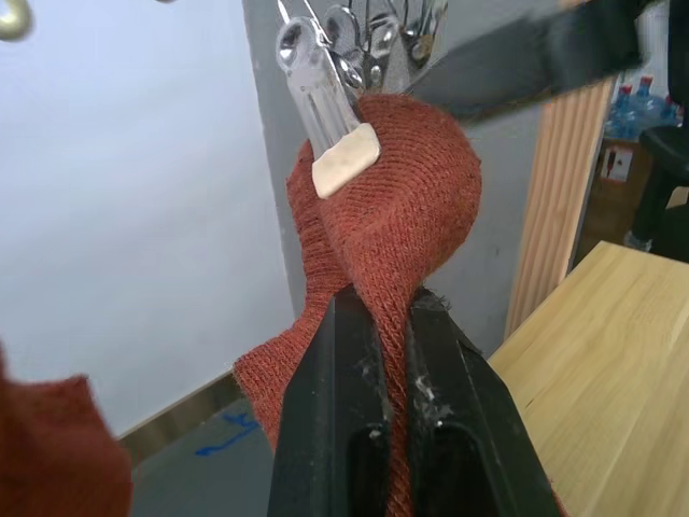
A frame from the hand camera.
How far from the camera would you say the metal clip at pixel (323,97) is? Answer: It's 11.2 cm away.
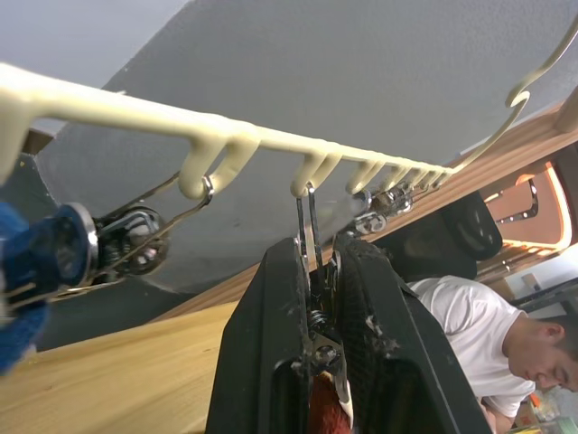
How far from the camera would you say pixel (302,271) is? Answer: It's 7.8 cm away.
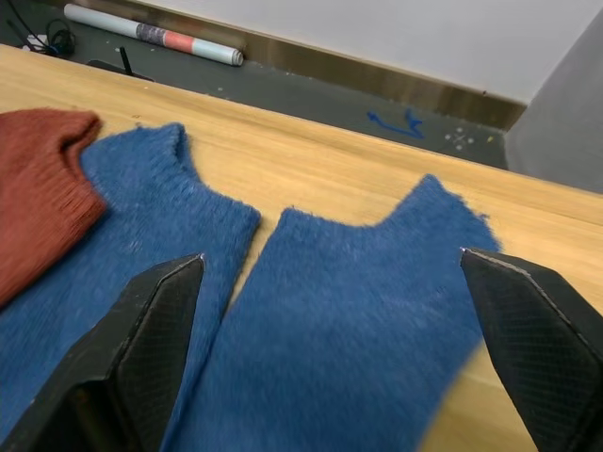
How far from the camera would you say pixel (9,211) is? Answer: It's 16.6 cm away.
